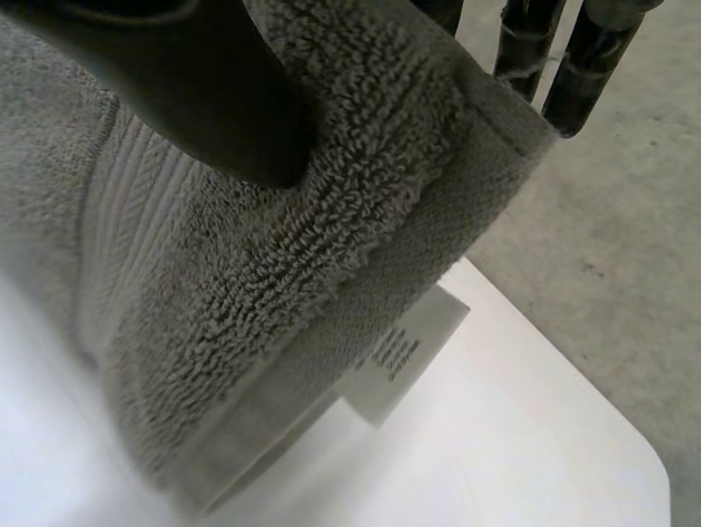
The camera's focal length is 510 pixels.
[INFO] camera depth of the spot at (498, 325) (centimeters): 61.7
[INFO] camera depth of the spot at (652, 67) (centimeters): 55.0
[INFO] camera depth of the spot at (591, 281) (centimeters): 63.4
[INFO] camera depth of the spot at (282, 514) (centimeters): 29.1
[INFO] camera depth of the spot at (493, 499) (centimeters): 39.6
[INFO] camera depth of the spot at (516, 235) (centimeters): 67.2
